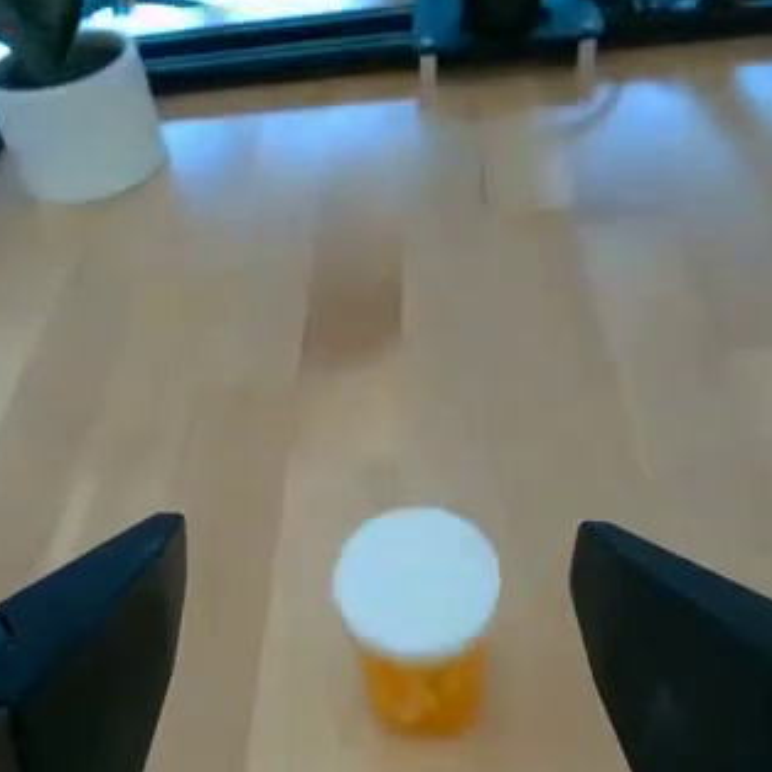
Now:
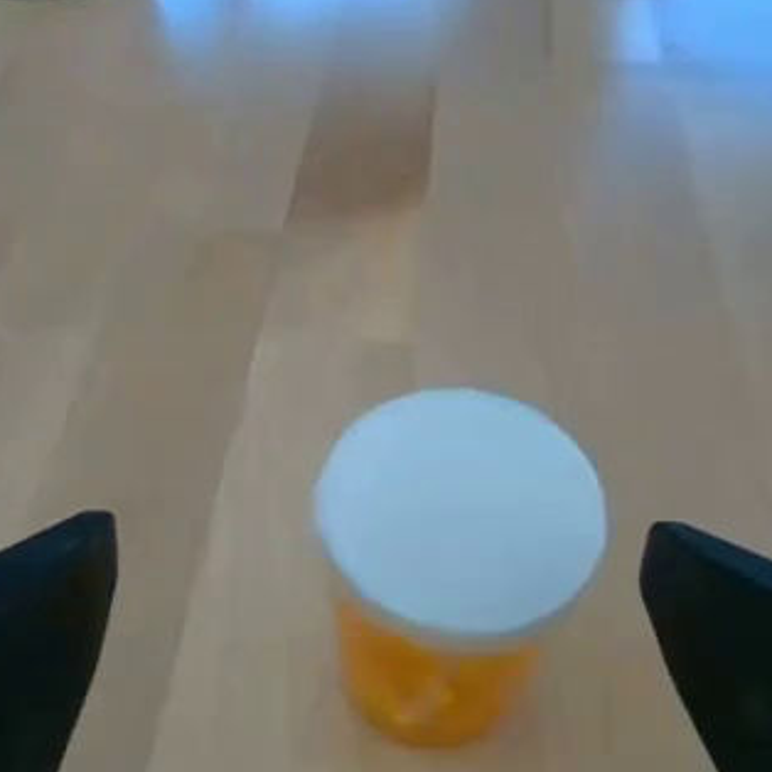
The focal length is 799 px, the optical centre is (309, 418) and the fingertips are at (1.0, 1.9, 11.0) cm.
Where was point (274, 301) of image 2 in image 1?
[296, 433]
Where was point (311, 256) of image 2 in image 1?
[319, 394]
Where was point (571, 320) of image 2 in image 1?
[515, 428]
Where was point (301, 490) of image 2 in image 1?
[325, 572]
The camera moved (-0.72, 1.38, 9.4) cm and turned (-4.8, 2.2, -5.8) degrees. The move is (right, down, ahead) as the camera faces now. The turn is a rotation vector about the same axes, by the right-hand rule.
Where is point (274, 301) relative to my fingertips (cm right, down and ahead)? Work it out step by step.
Same point in image 1: (296, 433)
Lens distortion: small
With the camera's turn undone = (296, 433) rotated by (4.8, -2.2, 5.8) degrees = (267, 363)
Disparity in y = 363 − 301 = 62 px
Pixels from centre = 363 − 418 = -55 px
Depth = (focal length × move down − pixels from centre × move ahead) ÷ disparity = (799 × 1.38 − (-55) × 9.4) ÷ 62 = (1102.62 − (-517)) ÷ 62 = 1619.62 ÷ 62 = 26.1 cm
Right of the camera = (x − centre x) × depth ÷ focal length = (274 − 309) × 26.1 ÷ 799 = -1.1 cm
Down from the camera = (y − centre y) × depth ÷ focal length = (301 − 418) × 26.1 ÷ 799 = -3.8 cm
From the fingertips = (right, down, depth) − fingertips = (-1.1, -3.8, 26.1) − (1.0, 1.9, 11.0) = (-2.1, -5.7, 15.1) cm
If I closed now, would that point be between the fingertips? no
